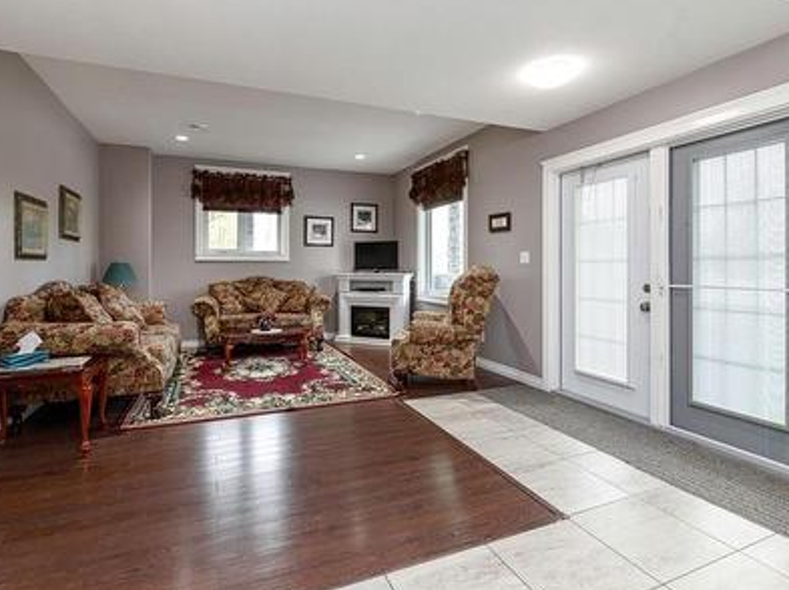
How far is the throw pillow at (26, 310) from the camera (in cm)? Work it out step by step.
Edges: (3, 308), (44, 308)
Physical span: about 27.8 cm
Span in pixels = 44 - 3 = 41 px
Focal length: about 410 px
Depth = focal length * physical span / span in pixels = 410 * 27.8 / 41 = 278.0 cm
